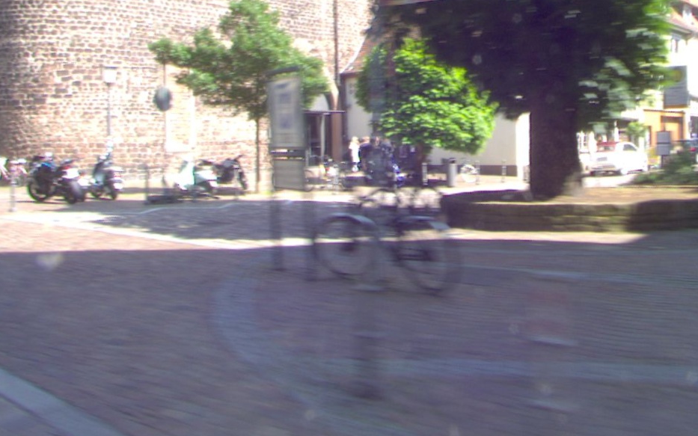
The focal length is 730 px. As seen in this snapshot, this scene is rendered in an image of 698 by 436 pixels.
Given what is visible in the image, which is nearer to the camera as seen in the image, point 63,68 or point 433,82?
point 433,82

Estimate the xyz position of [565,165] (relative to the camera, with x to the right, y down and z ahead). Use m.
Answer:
(3.88, -0.89, 12.78)

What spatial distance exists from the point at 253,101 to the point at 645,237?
14.8 m

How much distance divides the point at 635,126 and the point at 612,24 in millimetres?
26002

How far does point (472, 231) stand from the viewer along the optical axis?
1158 centimetres

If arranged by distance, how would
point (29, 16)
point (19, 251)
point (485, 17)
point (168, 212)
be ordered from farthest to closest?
point (29, 16), point (168, 212), point (485, 17), point (19, 251)

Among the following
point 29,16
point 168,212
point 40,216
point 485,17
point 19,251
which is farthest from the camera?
point 29,16

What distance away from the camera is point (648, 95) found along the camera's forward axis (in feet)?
43.9

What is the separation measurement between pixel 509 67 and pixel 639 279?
5.73m

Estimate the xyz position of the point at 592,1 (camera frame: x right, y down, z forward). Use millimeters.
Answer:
(3774, -3202, 10840)

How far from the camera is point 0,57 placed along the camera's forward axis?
29.2 metres

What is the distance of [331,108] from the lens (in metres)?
38.2

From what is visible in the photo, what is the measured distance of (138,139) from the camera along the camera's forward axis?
1188 inches

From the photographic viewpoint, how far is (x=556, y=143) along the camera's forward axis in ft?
41.9

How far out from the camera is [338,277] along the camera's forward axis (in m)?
7.57

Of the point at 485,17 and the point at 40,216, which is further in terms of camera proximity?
the point at 40,216

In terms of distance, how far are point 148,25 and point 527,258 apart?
2530 centimetres

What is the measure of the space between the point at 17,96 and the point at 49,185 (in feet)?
38.7

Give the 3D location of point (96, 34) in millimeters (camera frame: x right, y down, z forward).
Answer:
(-9672, -6837, 28886)

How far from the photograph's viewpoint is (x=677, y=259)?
8.15 metres

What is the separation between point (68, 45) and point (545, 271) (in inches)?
998

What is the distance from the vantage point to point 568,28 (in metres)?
10.7

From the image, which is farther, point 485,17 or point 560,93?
point 560,93
